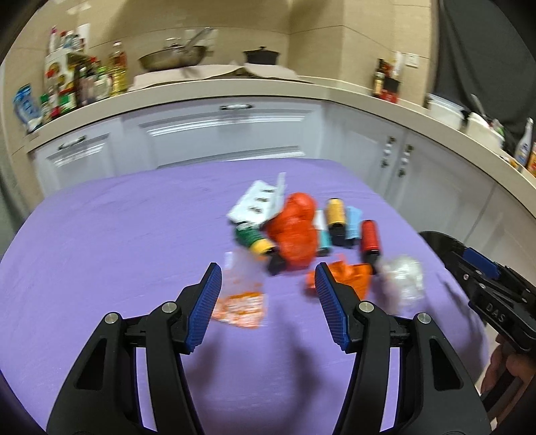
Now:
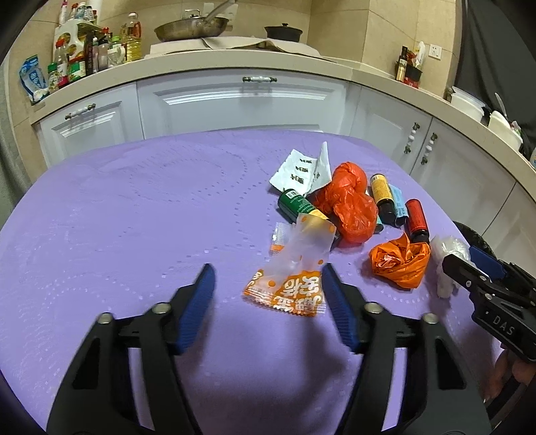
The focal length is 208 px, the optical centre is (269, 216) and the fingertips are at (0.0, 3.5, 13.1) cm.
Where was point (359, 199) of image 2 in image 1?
[301, 228]
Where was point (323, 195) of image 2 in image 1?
[272, 225]
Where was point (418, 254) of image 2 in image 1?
[356, 275]
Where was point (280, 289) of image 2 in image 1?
[225, 306]
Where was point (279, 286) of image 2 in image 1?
[224, 304]
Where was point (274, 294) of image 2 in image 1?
[222, 310]
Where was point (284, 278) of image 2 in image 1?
[228, 297]
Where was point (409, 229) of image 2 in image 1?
[361, 249]
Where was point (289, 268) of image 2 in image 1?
[230, 290]
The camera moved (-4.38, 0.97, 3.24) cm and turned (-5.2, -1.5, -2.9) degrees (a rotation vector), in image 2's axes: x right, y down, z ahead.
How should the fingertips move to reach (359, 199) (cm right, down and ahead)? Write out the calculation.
In image 1: (301, 228)
Lens distortion: too large to triangulate
Depth: about 18.1 cm
Right of the camera: about 8.4 cm
Down from the camera: about -1.6 cm
Offset = (right, down, depth) - fingertips = (8.4, -1.6, 18.1) - (0.0, 3.5, 13.1) = (8.4, -5.1, 5.0) cm
Would closing now pinch that exact spot? no
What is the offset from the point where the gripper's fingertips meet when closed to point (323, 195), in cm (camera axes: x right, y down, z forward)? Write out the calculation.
In image 1: (272, 225)
Lens distortion: small
Corrected for the turn = (272, 225) rotated by (5.2, 1.5, 2.9) degrees = (277, 206)
Shift in x = 277 - 323 = -46 px
Pixels from centre = 277 - 269 = 8 px
Depth = (focal length * move right - pixels from centre * move ahead) / shift = (208 * (-4.38) - 8 * 3.24) / (-46) = (-911.04 - 25.92) / (-46) = -936.96 / (-46) = 20.4 cm
Right of the camera: about 5.4 cm
Down from the camera: about -2.2 cm
Offset = (right, down, depth) - fingertips = (5.4, -2.2, 20.4) - (0.0, 3.5, 13.1) = (5.4, -5.7, 7.3) cm
Would closing now pinch that exact spot? no
